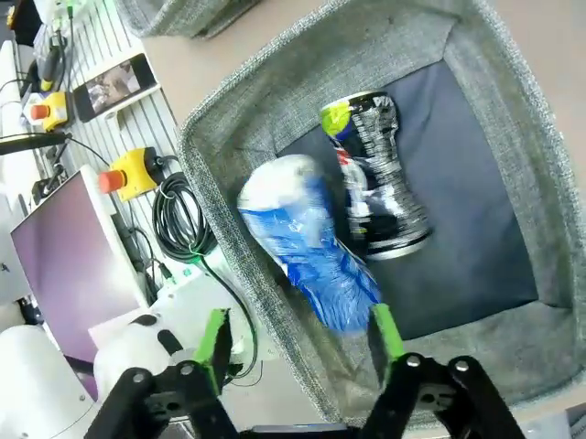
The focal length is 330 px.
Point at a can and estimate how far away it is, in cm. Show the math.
Location: (387, 219)
Opposite edges: (352, 95), (398, 255)
Span in the image = sqrt((398 - 352)^2 + (255 - 95)^2) = 166 px
Real span ≈ 11.4 cm
Distance from the camera = focal length * real span / span in the image = 330 * 11.4 / 166 = 22.7 cm
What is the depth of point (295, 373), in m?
0.242
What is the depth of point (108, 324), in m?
0.647
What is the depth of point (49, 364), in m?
0.257
